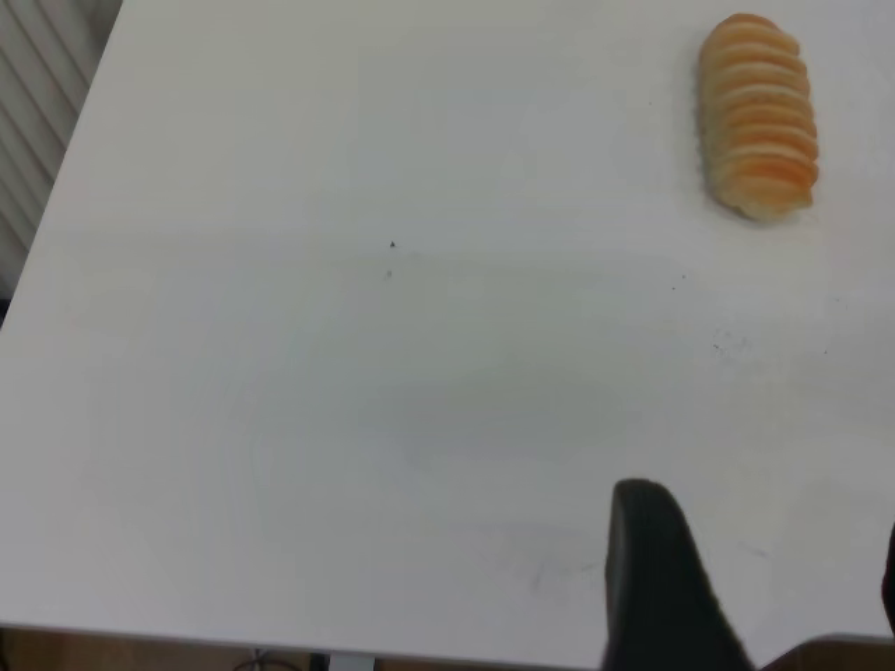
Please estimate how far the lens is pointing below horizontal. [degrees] 62
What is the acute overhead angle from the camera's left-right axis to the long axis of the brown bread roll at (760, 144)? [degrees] 85
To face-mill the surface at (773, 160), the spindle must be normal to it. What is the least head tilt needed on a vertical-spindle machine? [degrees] 14
